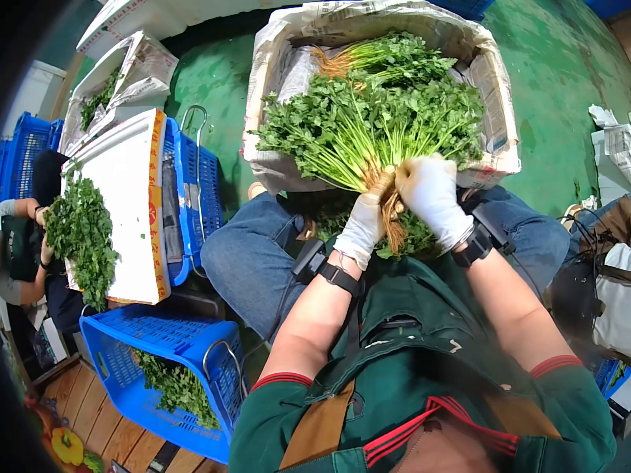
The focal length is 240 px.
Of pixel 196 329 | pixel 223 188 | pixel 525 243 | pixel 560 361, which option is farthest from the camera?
pixel 223 188

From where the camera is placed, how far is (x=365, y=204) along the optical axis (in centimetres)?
35.4

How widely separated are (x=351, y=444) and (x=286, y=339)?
0.633ft

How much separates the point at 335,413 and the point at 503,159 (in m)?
0.54

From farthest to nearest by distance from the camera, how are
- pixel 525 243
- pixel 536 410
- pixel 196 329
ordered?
pixel 196 329
pixel 525 243
pixel 536 410

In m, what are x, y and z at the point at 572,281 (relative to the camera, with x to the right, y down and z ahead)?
(0.673, 0.117, 0.359)

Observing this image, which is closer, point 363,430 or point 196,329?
point 363,430

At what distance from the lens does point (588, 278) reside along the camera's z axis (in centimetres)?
30.1

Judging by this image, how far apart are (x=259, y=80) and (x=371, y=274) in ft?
1.61

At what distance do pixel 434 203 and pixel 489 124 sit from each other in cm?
41.2

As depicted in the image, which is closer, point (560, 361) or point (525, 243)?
point (560, 361)

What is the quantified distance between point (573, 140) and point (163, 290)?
155.1 centimetres

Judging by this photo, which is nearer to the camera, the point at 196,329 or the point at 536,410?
the point at 536,410

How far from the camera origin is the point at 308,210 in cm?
74.5

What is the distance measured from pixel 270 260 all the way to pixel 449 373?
0.950ft

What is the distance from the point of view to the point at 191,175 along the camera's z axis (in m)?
0.60

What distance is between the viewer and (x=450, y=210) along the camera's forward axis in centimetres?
27.1

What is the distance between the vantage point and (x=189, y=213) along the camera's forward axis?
20.48 inches

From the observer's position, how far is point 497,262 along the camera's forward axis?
0.818ft

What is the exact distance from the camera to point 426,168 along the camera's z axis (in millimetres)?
279

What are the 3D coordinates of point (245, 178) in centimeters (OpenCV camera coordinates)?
(-24.7, -19.9, 80.8)

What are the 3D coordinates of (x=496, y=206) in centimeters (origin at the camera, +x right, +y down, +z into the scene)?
(43.2, -7.8, 46.5)

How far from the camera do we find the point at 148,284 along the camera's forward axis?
455mm
